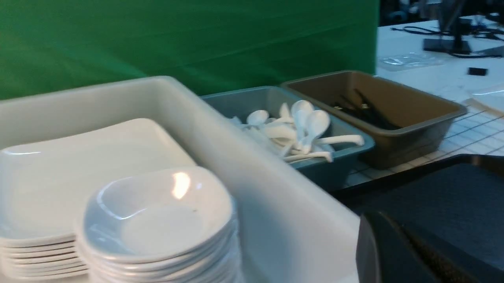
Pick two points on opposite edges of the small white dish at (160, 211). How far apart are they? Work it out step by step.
Actual size ~ 12.4 cm
Edges: (77, 234), (231, 199)
Apparent size = sqrt((231 - 77)**2 + (234 - 199)**2) = 158 px
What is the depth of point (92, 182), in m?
0.465
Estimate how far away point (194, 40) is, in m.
0.622
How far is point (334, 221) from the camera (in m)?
0.286
